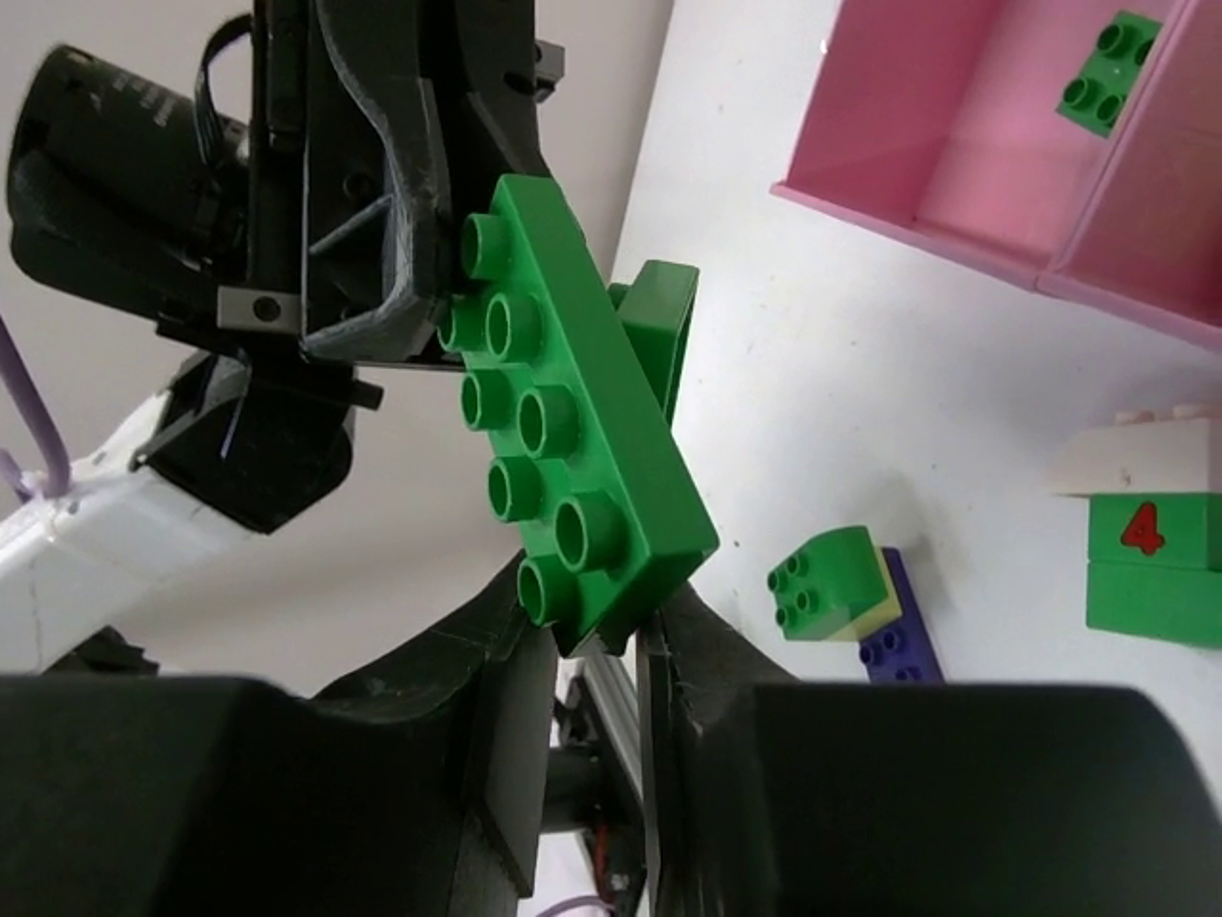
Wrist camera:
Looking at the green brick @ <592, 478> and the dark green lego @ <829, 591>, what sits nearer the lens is the green brick.
